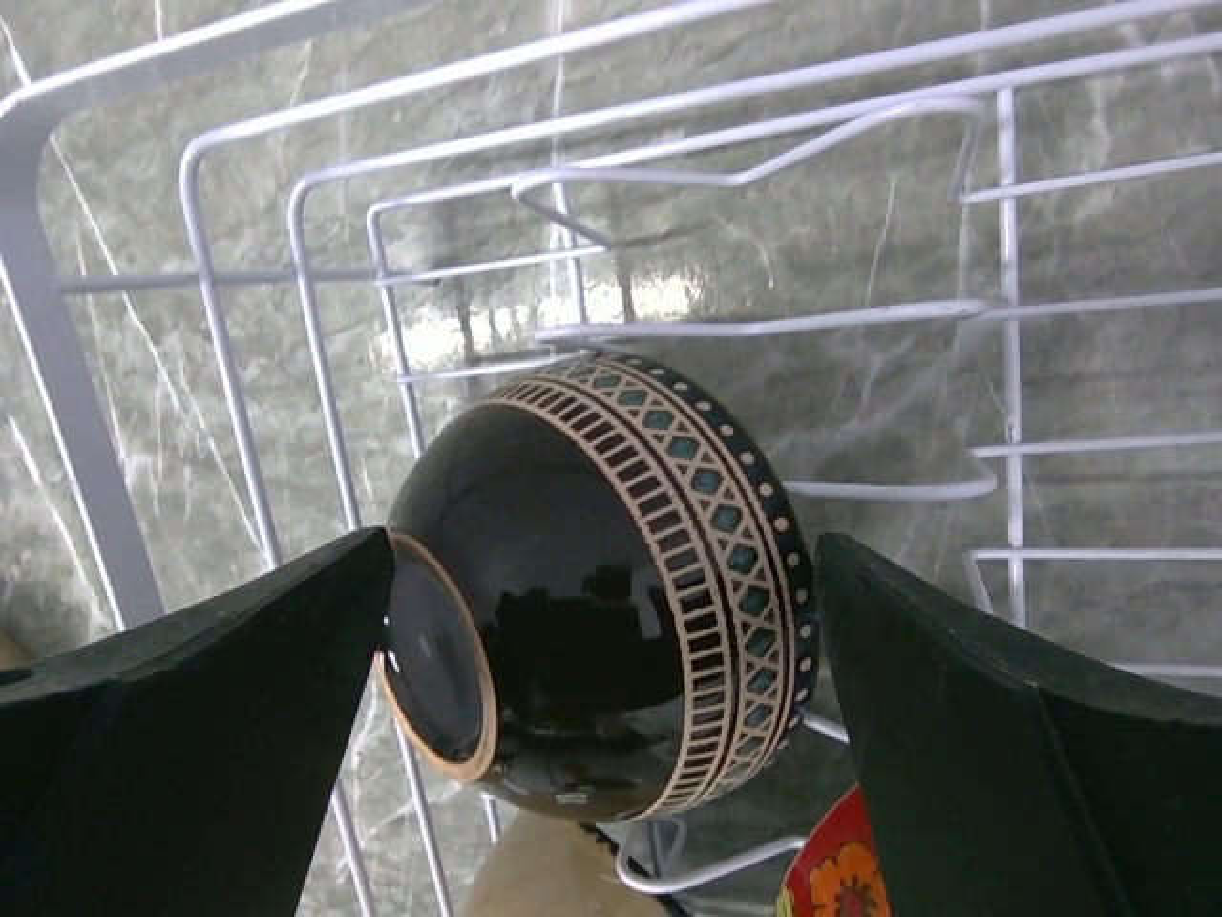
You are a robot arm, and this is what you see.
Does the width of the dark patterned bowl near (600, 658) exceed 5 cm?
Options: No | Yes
Yes

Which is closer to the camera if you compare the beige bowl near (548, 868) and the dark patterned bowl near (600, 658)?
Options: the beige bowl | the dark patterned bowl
the dark patterned bowl

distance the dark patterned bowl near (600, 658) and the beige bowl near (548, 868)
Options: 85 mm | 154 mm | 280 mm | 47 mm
85 mm

